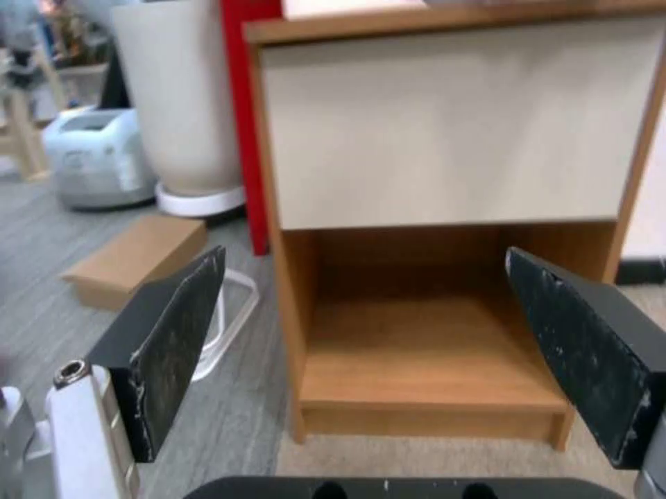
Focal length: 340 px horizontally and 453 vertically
point 262,465 depth value:
0.492 m
point 599,249 depth value:
0.386 m
point 292,209 depth value:
0.380 m
